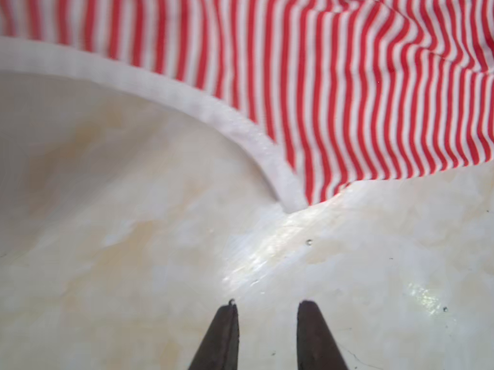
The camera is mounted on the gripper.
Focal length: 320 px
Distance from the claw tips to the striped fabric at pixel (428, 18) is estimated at 18 cm.
